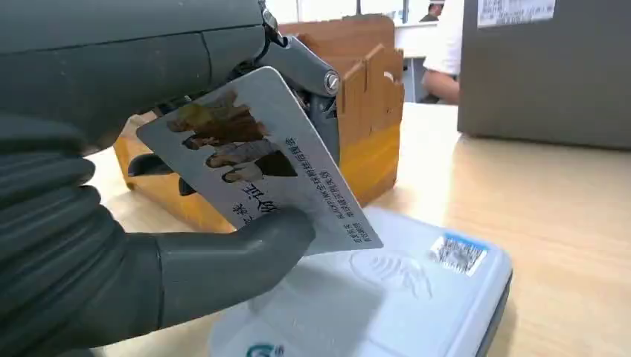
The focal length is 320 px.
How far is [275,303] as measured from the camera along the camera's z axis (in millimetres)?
129

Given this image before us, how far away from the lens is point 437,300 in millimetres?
124

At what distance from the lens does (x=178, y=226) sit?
0.786ft

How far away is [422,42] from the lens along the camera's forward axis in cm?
232.5

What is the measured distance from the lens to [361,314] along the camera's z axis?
0.121 m

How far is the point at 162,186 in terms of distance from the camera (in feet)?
0.811

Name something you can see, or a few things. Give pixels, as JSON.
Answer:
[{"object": "printed card", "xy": [257, 174]}]

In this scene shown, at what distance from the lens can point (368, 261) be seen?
0.487 feet

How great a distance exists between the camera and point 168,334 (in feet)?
0.492
